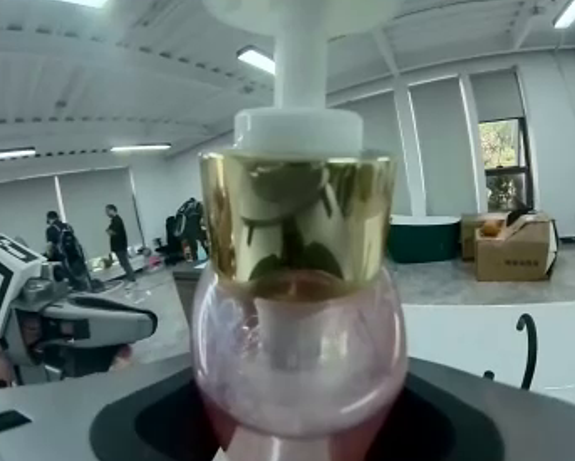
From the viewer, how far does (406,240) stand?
3251mm

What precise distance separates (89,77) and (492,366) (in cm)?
412.0

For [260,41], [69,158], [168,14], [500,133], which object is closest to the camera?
[168,14]

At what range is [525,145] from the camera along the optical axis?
9.377 feet

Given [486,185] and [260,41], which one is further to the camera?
[486,185]

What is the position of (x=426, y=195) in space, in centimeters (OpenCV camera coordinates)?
(226.8, -55.8, 376.2)

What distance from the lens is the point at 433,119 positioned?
3.414 meters

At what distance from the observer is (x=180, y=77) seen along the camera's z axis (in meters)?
2.373

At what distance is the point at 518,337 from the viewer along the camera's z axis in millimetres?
928

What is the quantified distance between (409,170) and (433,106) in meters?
1.100

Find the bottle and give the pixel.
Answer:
(297,342)

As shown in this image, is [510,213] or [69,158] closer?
[510,213]

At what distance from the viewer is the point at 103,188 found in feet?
15.435

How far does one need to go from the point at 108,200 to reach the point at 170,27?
4305 mm

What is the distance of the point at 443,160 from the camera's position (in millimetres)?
3498

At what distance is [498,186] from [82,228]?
25.115 feet

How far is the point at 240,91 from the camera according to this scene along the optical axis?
3.092 metres

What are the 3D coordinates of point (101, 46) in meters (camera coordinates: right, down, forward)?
(-1.683, -1.604, 1.640)
